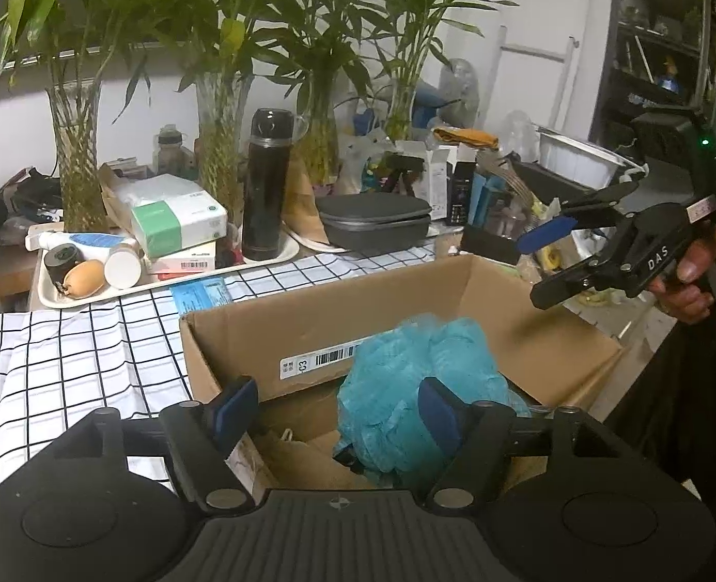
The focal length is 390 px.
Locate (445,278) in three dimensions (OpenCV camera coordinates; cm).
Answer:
(7.5, -1.1, 32.6)

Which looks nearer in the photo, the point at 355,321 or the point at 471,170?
the point at 355,321

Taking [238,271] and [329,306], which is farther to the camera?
[238,271]

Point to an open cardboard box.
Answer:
(539, 344)

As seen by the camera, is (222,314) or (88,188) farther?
(88,188)

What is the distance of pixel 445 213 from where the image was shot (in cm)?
86.0

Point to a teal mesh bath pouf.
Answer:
(408, 365)

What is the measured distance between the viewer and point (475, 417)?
10.0 cm

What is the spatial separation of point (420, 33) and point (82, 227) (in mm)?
831

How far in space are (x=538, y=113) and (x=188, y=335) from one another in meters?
1.429

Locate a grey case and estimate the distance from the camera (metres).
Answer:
(372, 221), 0.634 metres

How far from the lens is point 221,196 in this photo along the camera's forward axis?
0.648 metres

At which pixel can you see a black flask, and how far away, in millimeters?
[267,184], 551 millimeters

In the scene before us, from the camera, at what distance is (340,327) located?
272 millimetres

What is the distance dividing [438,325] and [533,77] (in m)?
1.352

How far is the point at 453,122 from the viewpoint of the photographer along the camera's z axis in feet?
4.529

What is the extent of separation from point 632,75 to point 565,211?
1.210 meters

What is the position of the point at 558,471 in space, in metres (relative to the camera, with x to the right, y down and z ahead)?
(0.041, 0.036, 0.063)

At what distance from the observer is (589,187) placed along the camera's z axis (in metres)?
0.771

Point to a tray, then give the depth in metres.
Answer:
(83, 298), 0.426 metres

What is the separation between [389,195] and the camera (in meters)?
0.757

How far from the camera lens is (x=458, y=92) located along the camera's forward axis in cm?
136.7
